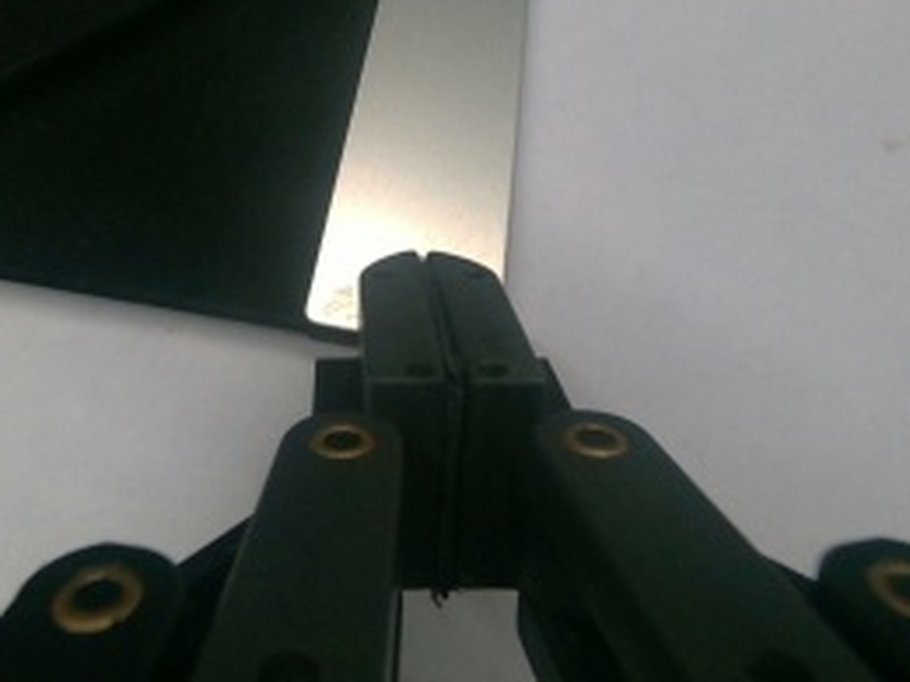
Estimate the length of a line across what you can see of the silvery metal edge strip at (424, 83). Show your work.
Real size ≈ 3.0 cm
Endpoints: (366, 69), (520, 106)
Size in the image = √((520 - 366)² + (106 - 69)²) = 158 px
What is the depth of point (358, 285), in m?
0.100
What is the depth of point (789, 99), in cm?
14.7
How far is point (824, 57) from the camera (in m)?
0.154
